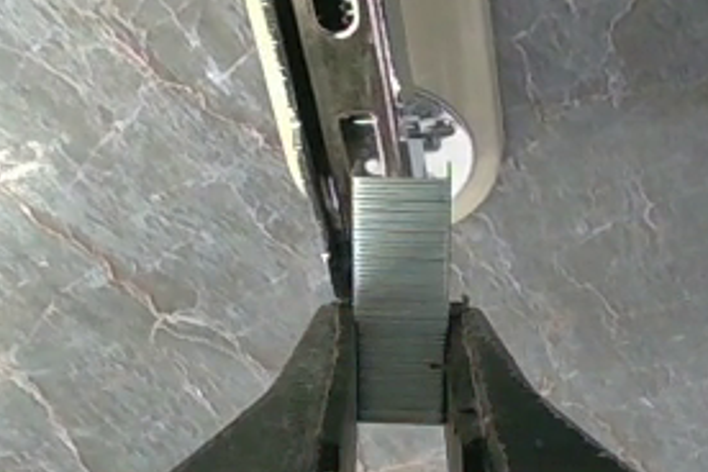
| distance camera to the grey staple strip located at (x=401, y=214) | 13 cm |
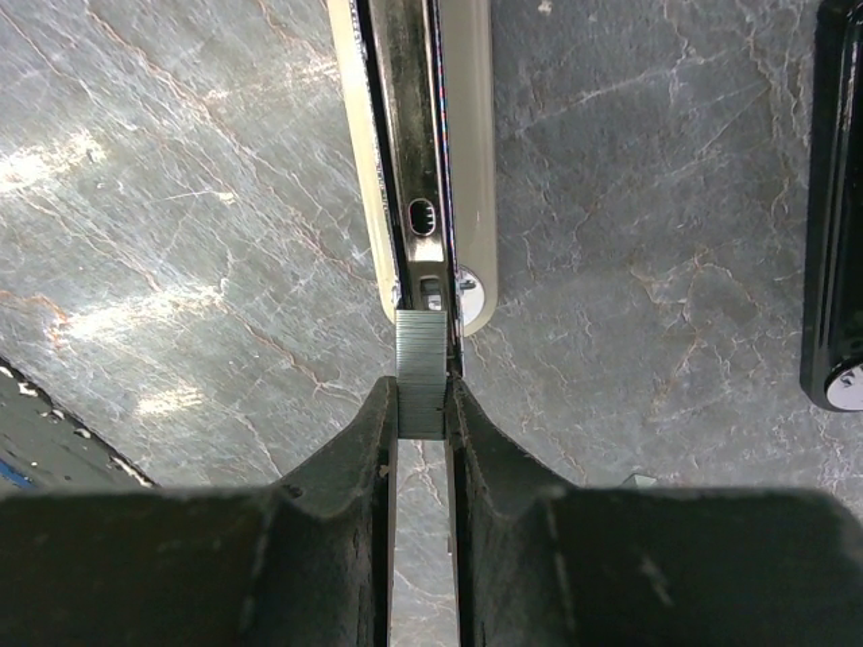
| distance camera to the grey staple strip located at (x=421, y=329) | 13 cm |
